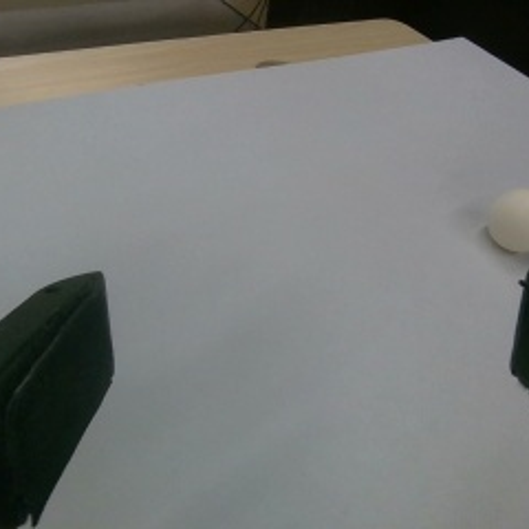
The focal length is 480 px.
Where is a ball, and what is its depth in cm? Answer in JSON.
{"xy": [523, 219], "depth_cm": 28.2}
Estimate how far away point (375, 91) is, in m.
0.417
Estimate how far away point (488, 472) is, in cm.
20.5
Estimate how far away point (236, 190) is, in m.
0.296
